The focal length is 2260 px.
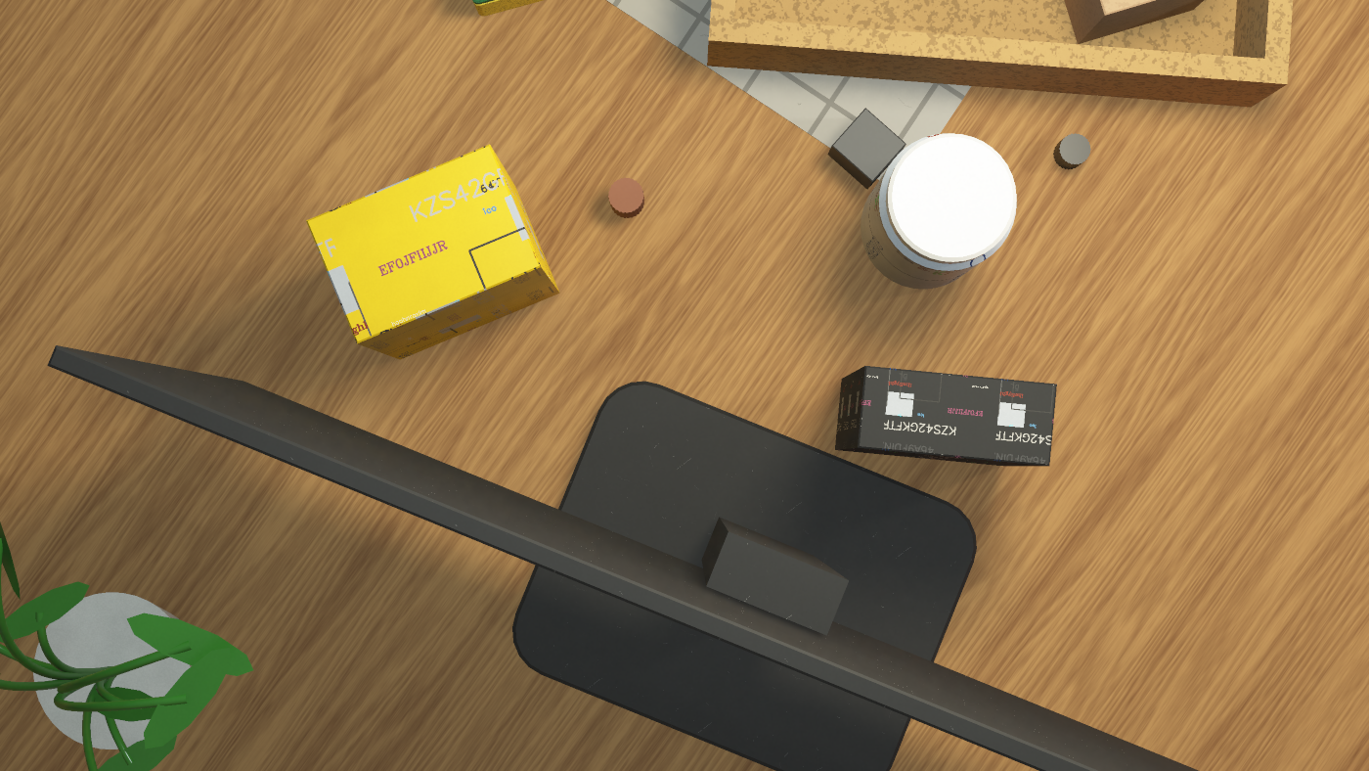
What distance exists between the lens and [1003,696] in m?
1.10

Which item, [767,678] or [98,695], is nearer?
[98,695]

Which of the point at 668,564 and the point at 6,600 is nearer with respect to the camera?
the point at 668,564

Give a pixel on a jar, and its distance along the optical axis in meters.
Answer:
(939, 210), 1.096 meters

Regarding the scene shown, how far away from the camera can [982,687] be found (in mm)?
1099

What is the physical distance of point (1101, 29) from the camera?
1.21 meters

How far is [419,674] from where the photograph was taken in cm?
123.3

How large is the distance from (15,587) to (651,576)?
0.27 metres

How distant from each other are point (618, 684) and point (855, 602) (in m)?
0.14

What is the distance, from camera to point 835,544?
1.23m

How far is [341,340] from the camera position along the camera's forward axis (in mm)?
1239

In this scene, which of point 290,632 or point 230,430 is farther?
point 290,632

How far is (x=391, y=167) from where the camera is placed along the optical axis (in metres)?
1.24

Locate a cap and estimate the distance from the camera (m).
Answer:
(626, 198), 1.215 m

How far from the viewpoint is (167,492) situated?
4.055 feet

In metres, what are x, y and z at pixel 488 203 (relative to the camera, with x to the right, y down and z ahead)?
(-0.093, -0.087, 1.076)

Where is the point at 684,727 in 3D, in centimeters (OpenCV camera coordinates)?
(0.0, 18.5, 122.2)

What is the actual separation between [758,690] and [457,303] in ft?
0.95

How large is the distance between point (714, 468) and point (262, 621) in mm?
261
